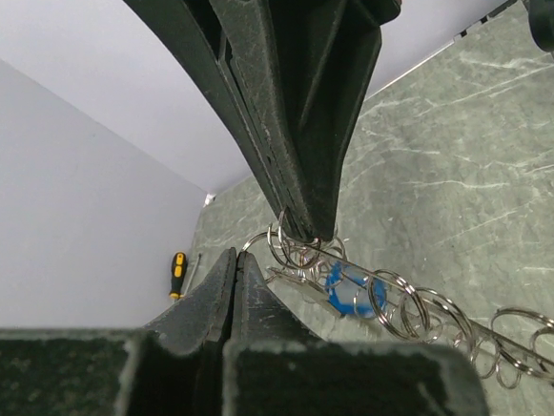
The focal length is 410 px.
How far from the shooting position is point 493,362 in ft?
1.120

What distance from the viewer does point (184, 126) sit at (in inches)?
33.13

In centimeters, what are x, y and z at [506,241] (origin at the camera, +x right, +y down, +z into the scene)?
(21.2, 3.1, 38.8)

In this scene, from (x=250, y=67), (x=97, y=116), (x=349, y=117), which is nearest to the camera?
(x=250, y=67)

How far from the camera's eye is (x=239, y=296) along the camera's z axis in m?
0.097

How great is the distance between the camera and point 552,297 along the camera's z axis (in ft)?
1.105

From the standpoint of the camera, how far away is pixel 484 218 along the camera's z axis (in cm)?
41.6

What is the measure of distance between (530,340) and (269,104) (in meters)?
0.320

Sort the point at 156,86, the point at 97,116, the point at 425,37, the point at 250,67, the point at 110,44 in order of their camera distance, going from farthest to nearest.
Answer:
the point at 97,116
the point at 156,86
the point at 110,44
the point at 425,37
the point at 250,67

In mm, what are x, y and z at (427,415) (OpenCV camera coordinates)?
(11, 15, 31)

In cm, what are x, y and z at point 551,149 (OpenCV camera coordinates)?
(26.2, -5.6, 40.3)

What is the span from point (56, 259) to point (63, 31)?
39.7 cm

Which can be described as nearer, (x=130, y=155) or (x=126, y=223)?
(x=126, y=223)

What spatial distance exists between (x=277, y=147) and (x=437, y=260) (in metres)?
0.354

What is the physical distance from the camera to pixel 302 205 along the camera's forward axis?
13.1 cm

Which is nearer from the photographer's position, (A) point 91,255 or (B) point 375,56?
(B) point 375,56

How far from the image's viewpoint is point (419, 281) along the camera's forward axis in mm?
434

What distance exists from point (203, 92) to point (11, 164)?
2.343ft

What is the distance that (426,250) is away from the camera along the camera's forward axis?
1.467 ft

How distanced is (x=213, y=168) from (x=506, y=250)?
662 mm

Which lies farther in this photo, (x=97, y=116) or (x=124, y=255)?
(x=97, y=116)

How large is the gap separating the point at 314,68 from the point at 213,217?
0.772 m

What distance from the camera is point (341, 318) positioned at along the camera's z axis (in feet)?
1.589
